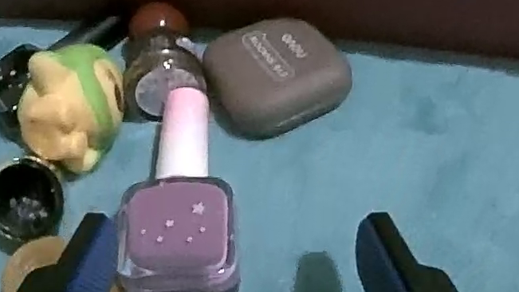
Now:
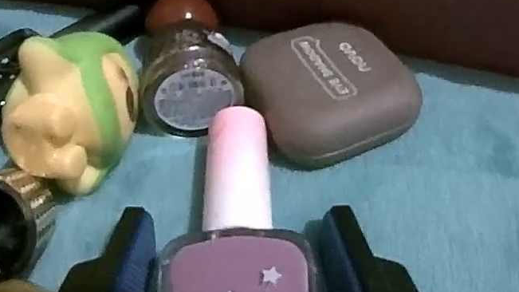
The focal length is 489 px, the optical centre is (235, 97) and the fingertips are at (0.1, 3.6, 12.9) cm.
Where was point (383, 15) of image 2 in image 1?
[319, 9]
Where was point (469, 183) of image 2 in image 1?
[394, 141]
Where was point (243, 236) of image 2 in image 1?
[181, 182]
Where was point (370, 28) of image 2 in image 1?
[308, 20]
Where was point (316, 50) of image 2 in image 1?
[263, 43]
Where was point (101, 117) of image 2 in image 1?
[97, 109]
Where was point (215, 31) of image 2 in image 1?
[183, 35]
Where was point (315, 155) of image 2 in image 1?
[263, 127]
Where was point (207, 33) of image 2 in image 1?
[176, 37]
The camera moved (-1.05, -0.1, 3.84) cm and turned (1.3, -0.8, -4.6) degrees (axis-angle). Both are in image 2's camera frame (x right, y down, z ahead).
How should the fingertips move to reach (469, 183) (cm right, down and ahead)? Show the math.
In image 1: (394, 141)
Lens distortion: too large to triangulate
Depth ≈ 13.2 cm
Right of the camera ≈ 6.9 cm
Down from the camera ≈ 2.5 cm
Offset = (right, down, depth) - fingertips = (6.9, 2.5, 13.2) - (0.1, 3.6, 12.9) = (6.8, -1.1, 0.3) cm
Between the fingers? no
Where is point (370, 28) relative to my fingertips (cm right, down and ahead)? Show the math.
In image 1: (308, 20)
Lens distortion: small
Corrected for the turn = (308, 20) rotated by (-1.3, 0.8, 4.6) degrees = (320, 38)
Shift in x = 320 - 370 = -50 px
Pixels from centre = 320 - 235 = 85 px
Depth = (focal length · move right - pixels from centre · move ahead) / shift = (489 · (-1.05) - 85 · 3.84) / (-50) = (-513.45 - 326.4) / (-50) = -839.85 / (-50) = 16.8 cm
Right of the camera ≈ 4.8 cm
Down from the camera ≈ -2.5 cm
Offset = (right, down, depth) - fingertips = (4.8, -2.5, 16.8) - (0.1, 3.6, 12.9) = (4.7, -6.1, 3.9) cm
Between the fingers? no
